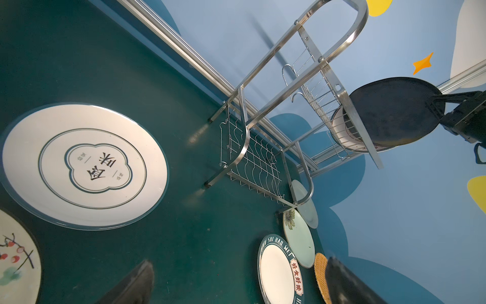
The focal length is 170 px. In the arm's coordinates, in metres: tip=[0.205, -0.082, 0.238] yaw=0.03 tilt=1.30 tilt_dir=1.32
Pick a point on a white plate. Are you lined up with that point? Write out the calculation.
White plate: at (84, 166)
Spot straight below the gripper: (112, 296)
Offset right in the picture ≈ -0.102 m
Offset up in the picture ≈ 0.139 m
Picture right, in the arm's axes = (cos(yaw), sin(yaw)) = (cos(0.03), sin(0.03)) = (1.000, 0.030)
Picture up, in the arm's axes = (-sin(yaw), cos(yaw)) = (-0.030, 1.000)
Move = offset right · picture right + offset up · picture up = -0.102 · (1.000, 0.030) + 0.139 · (-0.030, 1.000) = (-0.106, 0.136) m
Goal = tip + move = (0.205, -0.082) + (-0.106, 0.136) = (0.099, 0.054) m
Distance to move = √((-0.106)² + 0.136²) = 0.172 m
Lined up (within 0.02 m)? 0.172 ≥ 0.02, so no
